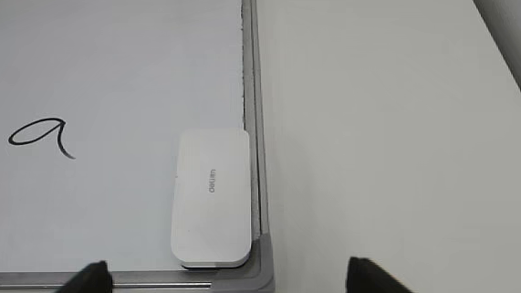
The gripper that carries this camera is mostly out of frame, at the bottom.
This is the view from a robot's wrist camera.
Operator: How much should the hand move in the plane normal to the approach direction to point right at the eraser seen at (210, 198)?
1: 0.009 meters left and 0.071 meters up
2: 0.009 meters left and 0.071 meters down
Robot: 2: 0.009 meters left and 0.071 meters down
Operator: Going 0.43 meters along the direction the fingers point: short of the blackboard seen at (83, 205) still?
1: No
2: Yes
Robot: 1: No
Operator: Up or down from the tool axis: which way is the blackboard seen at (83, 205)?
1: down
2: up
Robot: 1: down
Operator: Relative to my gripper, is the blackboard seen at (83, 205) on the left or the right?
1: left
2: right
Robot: 1: left
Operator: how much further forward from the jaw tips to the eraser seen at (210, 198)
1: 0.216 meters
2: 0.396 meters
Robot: 1: 0.216 meters
